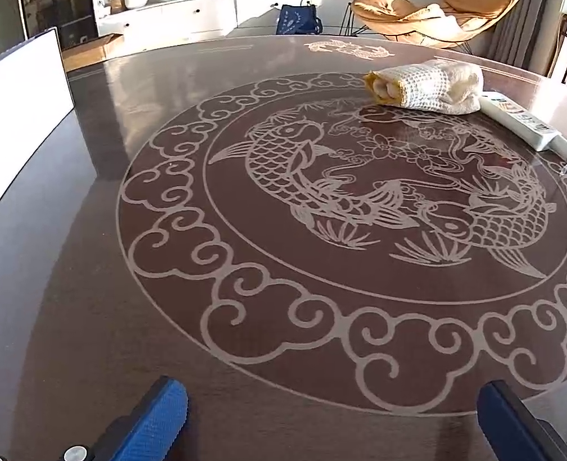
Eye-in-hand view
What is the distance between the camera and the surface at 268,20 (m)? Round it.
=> ~2.34m
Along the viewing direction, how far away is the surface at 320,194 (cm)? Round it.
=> ~19cm
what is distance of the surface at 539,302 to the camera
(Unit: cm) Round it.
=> ~13cm
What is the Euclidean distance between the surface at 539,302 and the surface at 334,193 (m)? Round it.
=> ~0.12m
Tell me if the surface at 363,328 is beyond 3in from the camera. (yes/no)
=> yes
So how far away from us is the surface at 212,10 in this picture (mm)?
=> ~2271mm
